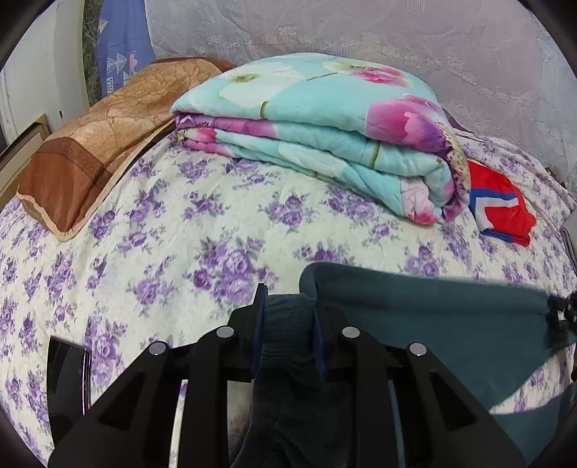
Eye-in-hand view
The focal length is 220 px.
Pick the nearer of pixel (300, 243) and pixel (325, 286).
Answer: pixel (325, 286)
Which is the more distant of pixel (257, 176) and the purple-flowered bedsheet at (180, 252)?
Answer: pixel (257, 176)
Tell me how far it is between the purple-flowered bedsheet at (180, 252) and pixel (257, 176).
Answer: approx. 0.131 metres
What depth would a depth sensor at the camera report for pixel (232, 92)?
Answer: approx. 0.251 metres
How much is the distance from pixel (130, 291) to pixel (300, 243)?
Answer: approx. 0.170 metres
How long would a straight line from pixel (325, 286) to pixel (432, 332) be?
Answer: approx. 0.101 metres
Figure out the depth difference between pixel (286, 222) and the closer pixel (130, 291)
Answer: approx. 0.063 metres
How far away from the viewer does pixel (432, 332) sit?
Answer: approx. 0.137 metres
